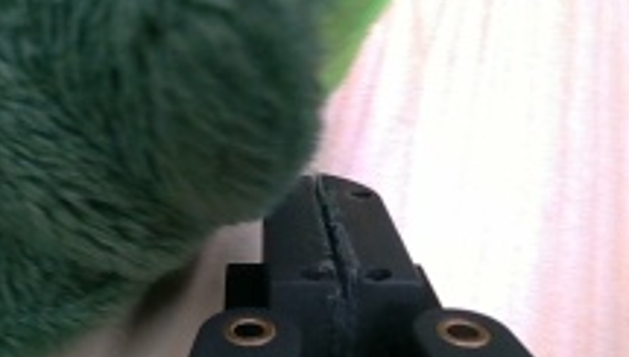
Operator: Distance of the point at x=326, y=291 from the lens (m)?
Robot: 0.078 m
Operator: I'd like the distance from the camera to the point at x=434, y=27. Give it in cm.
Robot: 15.8 cm
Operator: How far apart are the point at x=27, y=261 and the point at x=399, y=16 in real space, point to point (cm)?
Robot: 10.6 cm
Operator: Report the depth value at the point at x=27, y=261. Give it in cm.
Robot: 8.3 cm
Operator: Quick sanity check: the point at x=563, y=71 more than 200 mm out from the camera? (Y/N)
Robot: N
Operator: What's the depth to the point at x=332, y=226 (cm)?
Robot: 9.0 cm
